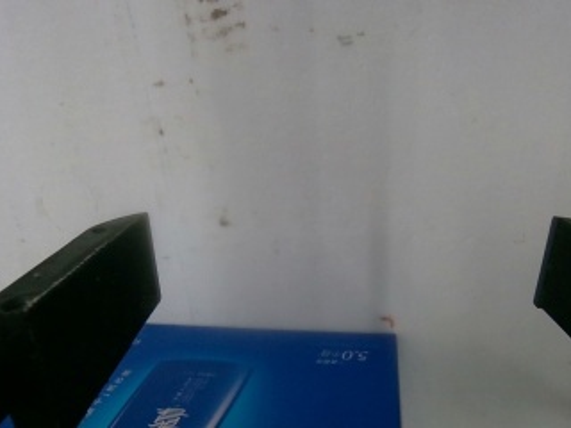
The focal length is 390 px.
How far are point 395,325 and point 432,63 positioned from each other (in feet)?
0.565

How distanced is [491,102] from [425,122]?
0.124 ft

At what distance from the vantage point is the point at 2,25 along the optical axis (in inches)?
10.83

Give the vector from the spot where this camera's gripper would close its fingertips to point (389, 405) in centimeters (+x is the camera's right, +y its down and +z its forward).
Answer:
(4.0, 9.7, 9.3)

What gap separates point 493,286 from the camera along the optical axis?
0.243m

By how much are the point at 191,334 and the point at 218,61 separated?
0.637 feet

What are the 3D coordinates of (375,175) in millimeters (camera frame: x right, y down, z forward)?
(57, -24, 242)

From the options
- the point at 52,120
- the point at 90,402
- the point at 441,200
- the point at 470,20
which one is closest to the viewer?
the point at 90,402

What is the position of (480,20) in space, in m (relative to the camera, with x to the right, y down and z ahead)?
(0.108, -0.107, 0.206)

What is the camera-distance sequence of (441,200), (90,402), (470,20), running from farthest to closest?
(441,200) → (470,20) → (90,402)

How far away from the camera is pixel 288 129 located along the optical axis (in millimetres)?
247

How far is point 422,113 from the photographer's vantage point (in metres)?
0.226

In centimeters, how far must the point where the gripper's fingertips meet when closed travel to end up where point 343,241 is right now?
14.9

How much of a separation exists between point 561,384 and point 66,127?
1.276ft

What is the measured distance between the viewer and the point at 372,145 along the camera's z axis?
0.238 metres

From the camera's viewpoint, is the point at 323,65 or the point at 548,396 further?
the point at 548,396

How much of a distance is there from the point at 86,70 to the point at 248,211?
0.147m

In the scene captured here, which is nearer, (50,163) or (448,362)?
(448,362)

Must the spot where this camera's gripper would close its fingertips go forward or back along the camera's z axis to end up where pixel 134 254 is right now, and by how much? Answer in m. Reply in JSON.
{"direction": "back", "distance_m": 0.023}

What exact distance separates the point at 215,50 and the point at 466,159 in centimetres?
17.0

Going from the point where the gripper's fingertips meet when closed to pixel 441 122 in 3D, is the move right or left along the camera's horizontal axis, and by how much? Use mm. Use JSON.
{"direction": "right", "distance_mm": 76}

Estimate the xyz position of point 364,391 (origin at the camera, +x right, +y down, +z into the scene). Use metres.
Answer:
(0.045, 0.100, 0.215)

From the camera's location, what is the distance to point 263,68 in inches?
9.48

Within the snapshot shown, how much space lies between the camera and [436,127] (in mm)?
226

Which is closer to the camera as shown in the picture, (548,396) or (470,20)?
(470,20)

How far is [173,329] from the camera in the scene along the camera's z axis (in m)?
0.303

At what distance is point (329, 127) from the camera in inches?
9.49
